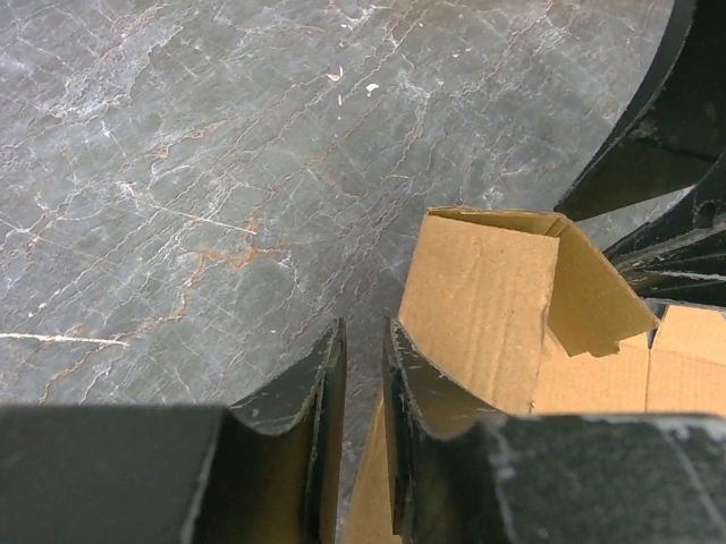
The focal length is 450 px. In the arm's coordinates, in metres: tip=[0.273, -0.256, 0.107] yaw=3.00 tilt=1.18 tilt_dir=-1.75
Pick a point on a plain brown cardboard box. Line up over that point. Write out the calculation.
Plain brown cardboard box: pixel (513, 299)
Spot straight below the gripper: (353, 363)
Error right in the image: about 0.051 m
Error up in the image: about 0.010 m
Image right, in the arm's axes = (cos(yaw), sin(yaw)) = (cos(3.00), sin(3.00)) = (-0.990, 0.141)
Image up, in the arm's axes = (-sin(yaw), cos(yaw)) = (-0.141, -0.990)
Move = error right * image right + error up * image up = 0.051 * (-0.990, 0.141) + 0.010 * (-0.141, -0.990) = (-0.052, -0.003) m
Goal = tip + move = (0.273, -0.256) + (-0.052, -0.003) = (0.221, -0.259) m
Length of the move = sqrt((-0.052)^2 + (-0.003)^2) = 0.052 m
Lined up before the move (within 0.02 m)? 0.052 >= 0.02, so no
